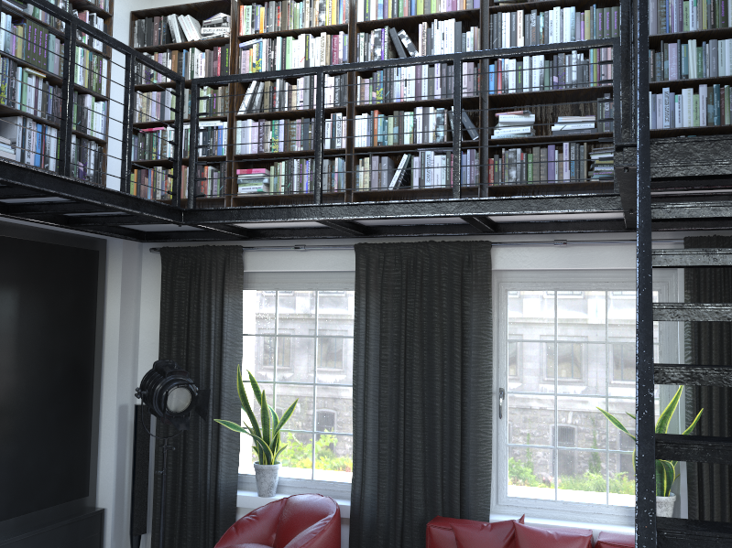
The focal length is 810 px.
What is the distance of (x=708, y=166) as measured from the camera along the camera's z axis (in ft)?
9.44

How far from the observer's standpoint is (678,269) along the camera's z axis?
496 centimetres

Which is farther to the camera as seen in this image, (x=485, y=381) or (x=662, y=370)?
(x=485, y=381)

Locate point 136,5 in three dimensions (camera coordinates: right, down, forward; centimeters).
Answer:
(-175, -205, 615)

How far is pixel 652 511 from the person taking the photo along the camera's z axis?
4.37ft

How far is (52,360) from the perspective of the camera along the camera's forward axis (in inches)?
214

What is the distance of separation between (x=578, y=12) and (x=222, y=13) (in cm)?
251

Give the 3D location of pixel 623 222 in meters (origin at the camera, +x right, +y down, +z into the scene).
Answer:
(1.59, -0.32, 5.04)

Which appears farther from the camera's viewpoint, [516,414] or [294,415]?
[294,415]

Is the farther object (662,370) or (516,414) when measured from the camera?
(516,414)

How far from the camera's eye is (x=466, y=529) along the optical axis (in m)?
4.75

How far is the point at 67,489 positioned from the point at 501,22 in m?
4.27

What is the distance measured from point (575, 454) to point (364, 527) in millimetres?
1455

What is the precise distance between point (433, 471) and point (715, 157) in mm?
2957

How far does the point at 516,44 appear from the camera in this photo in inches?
202

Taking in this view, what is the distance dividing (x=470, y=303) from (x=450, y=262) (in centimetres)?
30

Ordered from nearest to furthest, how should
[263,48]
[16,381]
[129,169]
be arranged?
1. [129,169]
2. [16,381]
3. [263,48]

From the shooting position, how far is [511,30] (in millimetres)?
5147

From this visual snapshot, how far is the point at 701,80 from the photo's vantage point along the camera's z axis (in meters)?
4.75

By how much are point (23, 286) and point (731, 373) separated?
173 inches

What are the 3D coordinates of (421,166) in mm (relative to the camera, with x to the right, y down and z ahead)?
(362, -701, 5265)

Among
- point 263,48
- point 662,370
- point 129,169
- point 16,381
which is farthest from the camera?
point 263,48

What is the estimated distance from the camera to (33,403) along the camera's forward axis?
207 inches
